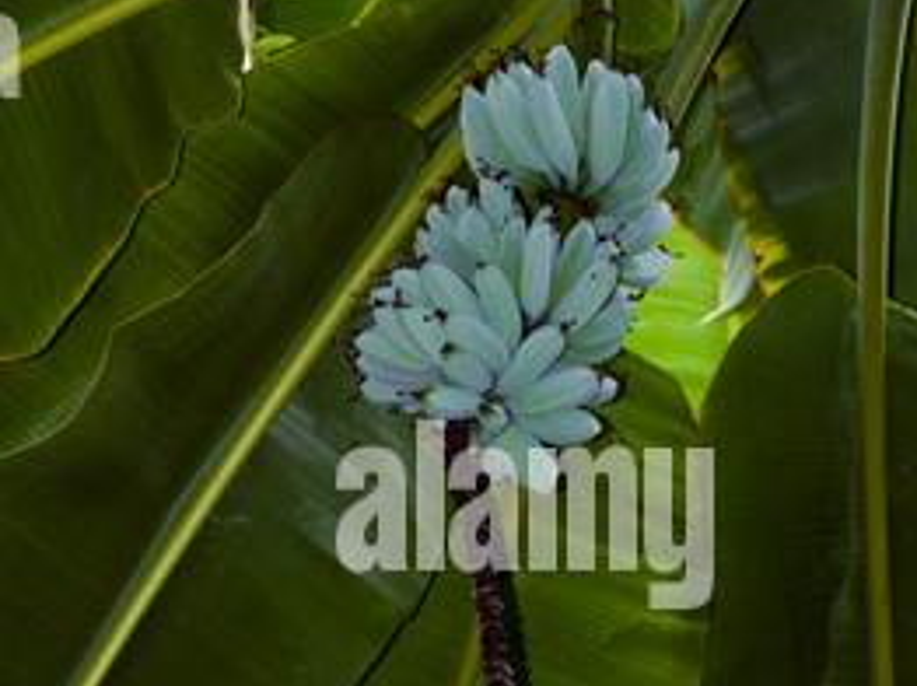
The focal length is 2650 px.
(1) Work out how long the banana bunch at pixel <526, 267> is.
Solution: 43 cm.
(2) Does a 1 cm opening suffice to grasp the unripe banana at pixel <551, 124> across its width? Return a boolean.
Solution: False
(3) Give me the depth of the unripe banana at pixel <551, 124>.
Solution: 271 cm.
(4) Please determine how far apart the banana bunch at pixel <526, 267> and the unripe banana at pixel <551, 124> are.
Solution: 16 cm.
(5) What distance is the banana bunch at pixel <526, 267> from the camera at?
Solution: 267 cm.
(6) Please estimate the real-world length of the unripe banana at pixel <551, 124>, taking its longest visible dimension.
Solution: 13 cm.
